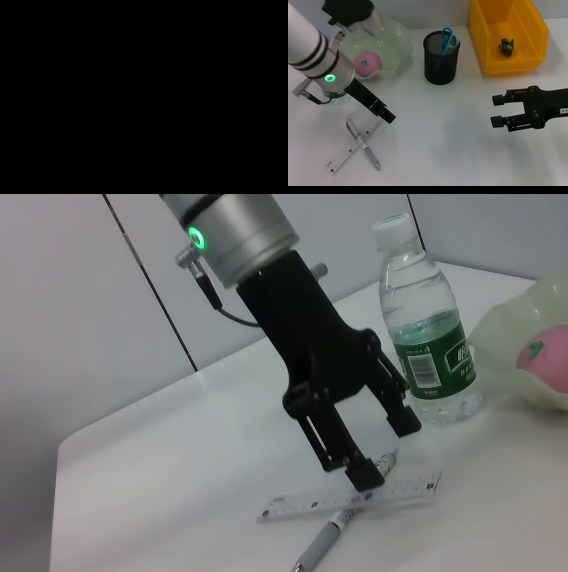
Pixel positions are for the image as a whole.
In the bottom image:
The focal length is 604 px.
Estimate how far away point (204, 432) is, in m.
0.68
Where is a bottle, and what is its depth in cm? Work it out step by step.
Position in the image: (425, 337)
Edge pixels: (391, 218), (453, 420)
Size in the image = sqrt((453 - 391)**2 + (420 - 218)**2) = 211 px
Physical size ~ 17.7 cm
Distance from the camera = focal length * physical size / size in the image = 604 * 17.7 / 211 = 50.7 cm
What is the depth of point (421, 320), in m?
0.48
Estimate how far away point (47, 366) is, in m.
0.80
